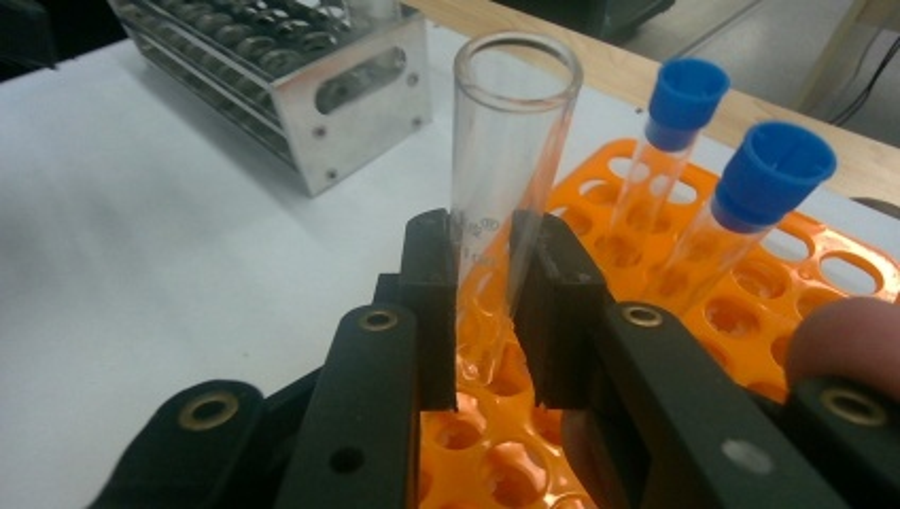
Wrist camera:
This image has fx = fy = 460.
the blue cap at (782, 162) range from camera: 9.1cm
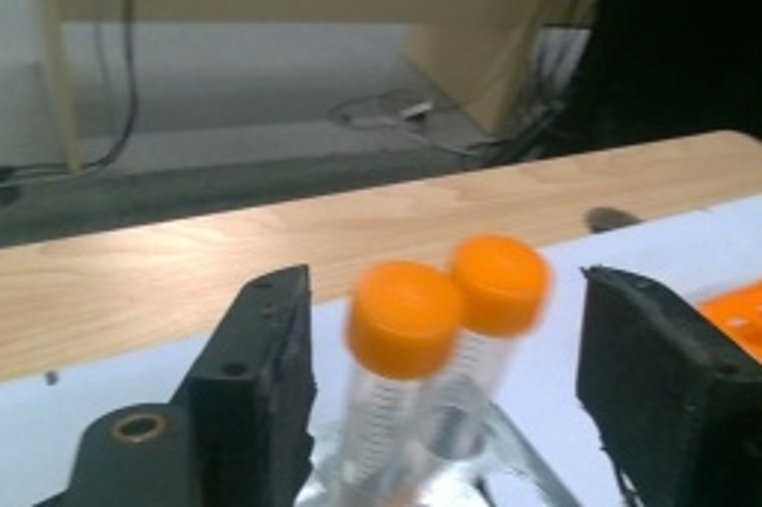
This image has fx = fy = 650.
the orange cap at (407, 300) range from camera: 11.5cm
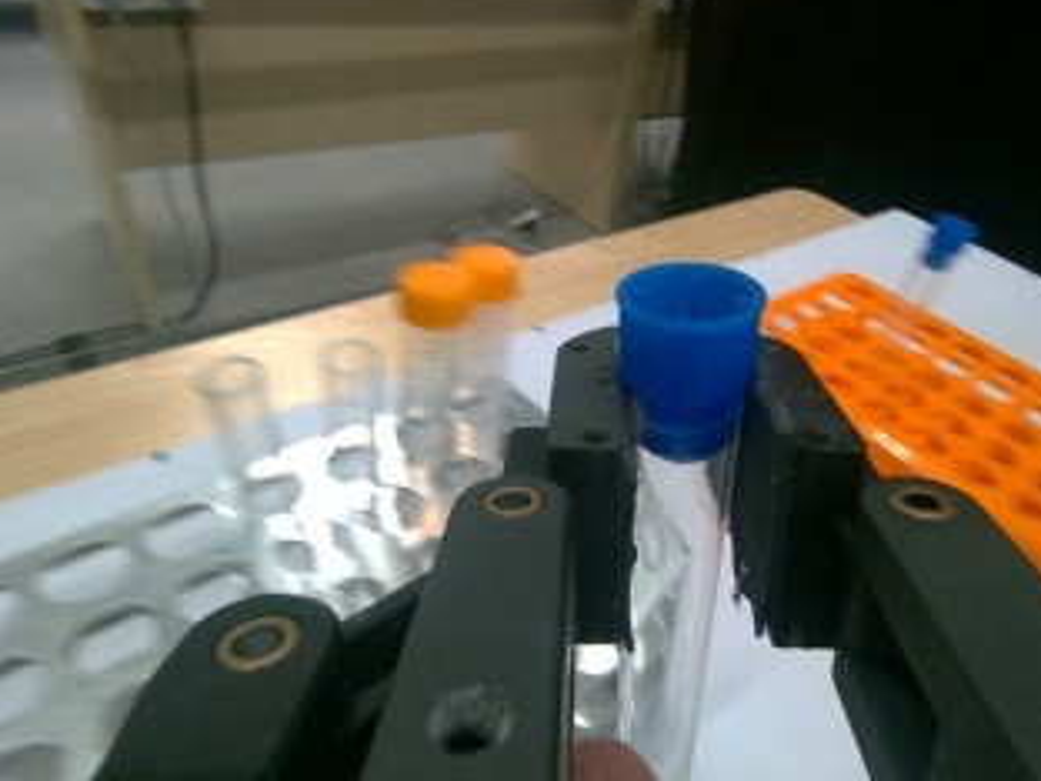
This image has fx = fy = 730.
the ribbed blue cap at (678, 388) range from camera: 9.0cm
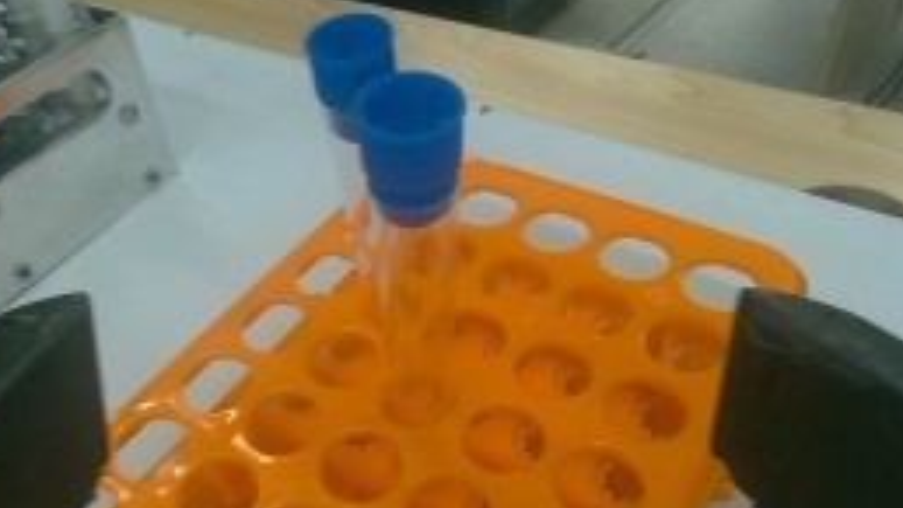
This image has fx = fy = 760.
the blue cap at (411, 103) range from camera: 11.5cm
